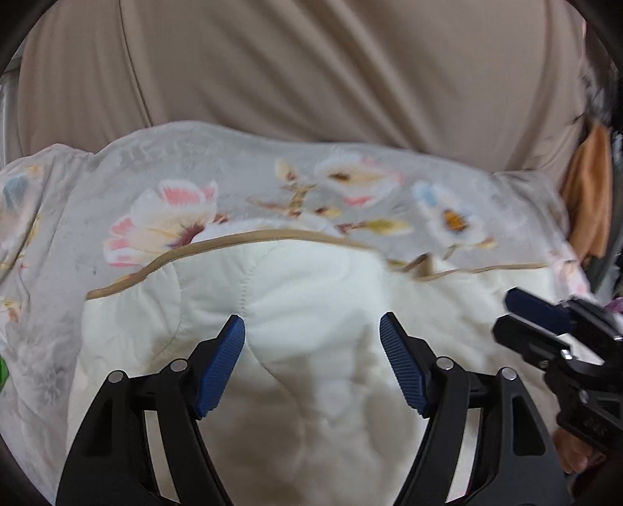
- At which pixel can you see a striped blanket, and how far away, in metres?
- I don't see the striped blanket anywhere in the frame.
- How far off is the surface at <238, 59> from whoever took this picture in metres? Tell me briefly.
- In camera coordinates, the surface at <238, 59> has a depth of 0.310 metres.
